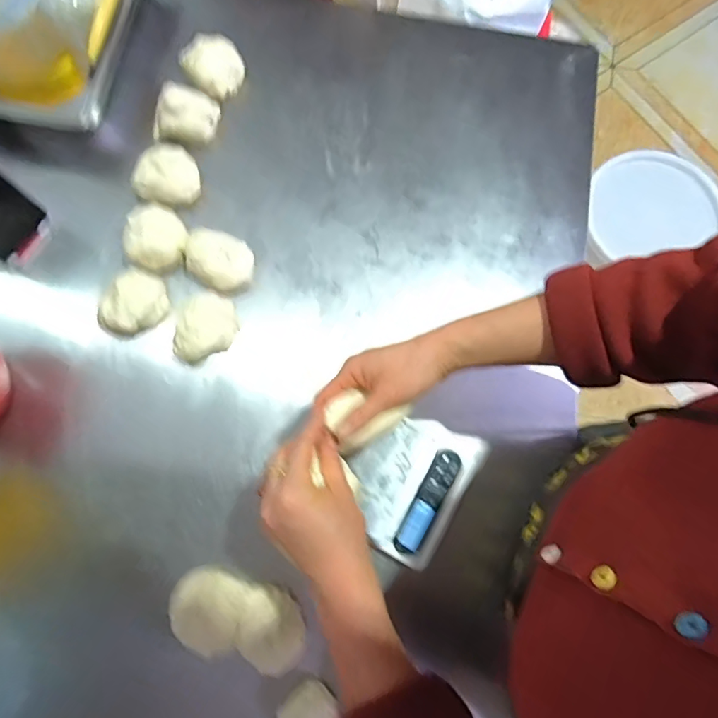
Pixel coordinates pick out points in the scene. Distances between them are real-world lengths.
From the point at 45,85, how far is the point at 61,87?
16 mm

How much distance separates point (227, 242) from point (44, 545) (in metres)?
0.46

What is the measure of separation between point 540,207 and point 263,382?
0.41m

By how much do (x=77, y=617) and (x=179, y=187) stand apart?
0.56m

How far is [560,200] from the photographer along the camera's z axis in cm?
62.8

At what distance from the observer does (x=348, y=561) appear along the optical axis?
35.9cm

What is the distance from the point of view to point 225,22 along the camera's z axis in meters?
0.67

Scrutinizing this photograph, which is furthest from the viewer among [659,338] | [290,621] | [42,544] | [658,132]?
[658,132]

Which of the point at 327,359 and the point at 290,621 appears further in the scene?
the point at 327,359

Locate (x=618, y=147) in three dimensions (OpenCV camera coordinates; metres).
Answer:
(0.819, -0.667, 1.571)

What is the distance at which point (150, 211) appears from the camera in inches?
23.02

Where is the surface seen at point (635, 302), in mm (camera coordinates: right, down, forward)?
(202, -42, 364)

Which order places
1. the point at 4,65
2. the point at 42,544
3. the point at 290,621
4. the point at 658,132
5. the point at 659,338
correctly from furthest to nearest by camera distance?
the point at 658,132 → the point at 42,544 → the point at 4,65 → the point at 290,621 → the point at 659,338

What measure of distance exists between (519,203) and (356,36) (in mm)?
307

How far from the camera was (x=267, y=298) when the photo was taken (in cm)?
61.7

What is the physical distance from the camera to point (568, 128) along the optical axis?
2.181 ft

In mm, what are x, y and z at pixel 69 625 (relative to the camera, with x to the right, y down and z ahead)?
(-369, 340, 635)

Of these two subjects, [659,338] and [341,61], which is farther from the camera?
[341,61]

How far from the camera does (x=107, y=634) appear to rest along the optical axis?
26.20 inches

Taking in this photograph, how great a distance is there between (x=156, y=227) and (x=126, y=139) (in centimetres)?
19.2

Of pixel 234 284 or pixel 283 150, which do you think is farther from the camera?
pixel 283 150

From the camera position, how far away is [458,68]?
0.66 meters

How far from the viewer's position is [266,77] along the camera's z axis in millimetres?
662
